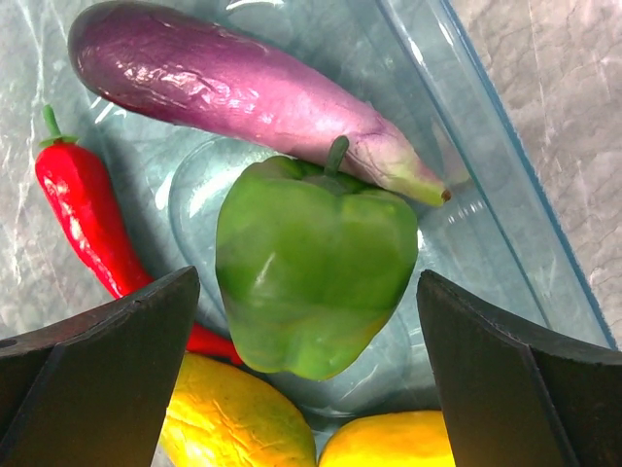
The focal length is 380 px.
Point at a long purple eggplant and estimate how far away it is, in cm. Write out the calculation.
Location: (167, 65)
Opposite edges: (70, 32), (411, 146)
Size in the image = √((411 − 70)² + (146 − 32)²) = 360 px
Real size ≈ 14.4 cm
Distance = focal length × real size ÷ size in the image = 380 × 14.4 ÷ 360 = 15.2 cm
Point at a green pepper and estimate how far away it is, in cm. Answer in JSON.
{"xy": [316, 245], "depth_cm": 11.9}
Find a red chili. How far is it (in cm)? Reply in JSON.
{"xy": [72, 175], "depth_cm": 19.8}
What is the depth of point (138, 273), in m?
0.221
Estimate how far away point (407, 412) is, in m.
0.226
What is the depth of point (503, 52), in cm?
15.6
